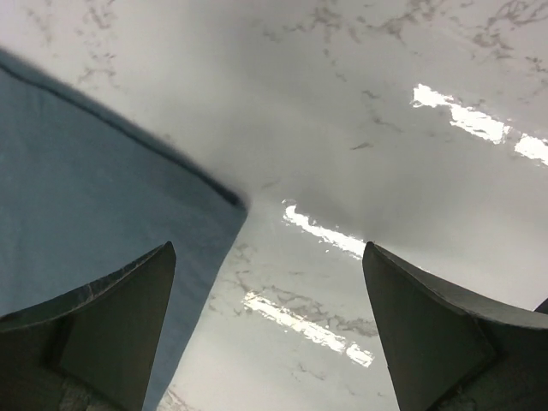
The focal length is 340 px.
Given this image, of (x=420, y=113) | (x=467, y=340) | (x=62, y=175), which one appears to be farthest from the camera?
(x=62, y=175)

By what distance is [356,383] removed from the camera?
19.4cm

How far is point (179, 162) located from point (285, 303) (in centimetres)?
9.5

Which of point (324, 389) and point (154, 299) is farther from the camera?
point (324, 389)

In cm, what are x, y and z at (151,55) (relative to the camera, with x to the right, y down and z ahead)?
(-5.5, -7.0, 15.3)

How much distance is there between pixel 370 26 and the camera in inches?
4.98

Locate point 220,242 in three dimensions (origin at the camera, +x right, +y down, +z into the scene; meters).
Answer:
(-0.028, 0.020, 0.181)

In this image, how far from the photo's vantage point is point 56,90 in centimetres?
17.3

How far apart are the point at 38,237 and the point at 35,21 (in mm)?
130

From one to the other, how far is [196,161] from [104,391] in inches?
4.21

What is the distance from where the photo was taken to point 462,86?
0.126 meters

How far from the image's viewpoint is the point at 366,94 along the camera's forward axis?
0.446 feet

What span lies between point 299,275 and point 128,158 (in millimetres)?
109

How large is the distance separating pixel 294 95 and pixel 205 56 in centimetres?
4.3

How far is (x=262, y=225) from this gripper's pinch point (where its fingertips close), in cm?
2.4

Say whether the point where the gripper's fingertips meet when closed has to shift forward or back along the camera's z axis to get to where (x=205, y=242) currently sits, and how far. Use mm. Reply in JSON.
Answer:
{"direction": "forward", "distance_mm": 34}

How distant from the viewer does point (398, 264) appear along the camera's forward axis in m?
0.116

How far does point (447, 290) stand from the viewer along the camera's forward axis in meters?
0.092

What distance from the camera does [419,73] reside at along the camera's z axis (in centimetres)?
12.8

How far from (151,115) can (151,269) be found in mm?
82

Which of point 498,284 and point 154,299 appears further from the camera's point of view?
point 498,284

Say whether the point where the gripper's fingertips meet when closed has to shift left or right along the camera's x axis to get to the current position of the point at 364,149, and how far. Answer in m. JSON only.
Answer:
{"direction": "right", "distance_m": 0.041}

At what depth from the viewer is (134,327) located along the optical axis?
106mm

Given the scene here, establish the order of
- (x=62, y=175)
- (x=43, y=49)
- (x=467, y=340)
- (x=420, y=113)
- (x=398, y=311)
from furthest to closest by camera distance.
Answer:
1. (x=62, y=175)
2. (x=43, y=49)
3. (x=420, y=113)
4. (x=398, y=311)
5. (x=467, y=340)

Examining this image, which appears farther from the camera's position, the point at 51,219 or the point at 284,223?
the point at 51,219

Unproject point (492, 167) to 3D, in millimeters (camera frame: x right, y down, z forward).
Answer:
(89, -16, 133)

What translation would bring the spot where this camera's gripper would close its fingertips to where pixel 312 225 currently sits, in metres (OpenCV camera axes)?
(0.022, -0.011, 0.014)
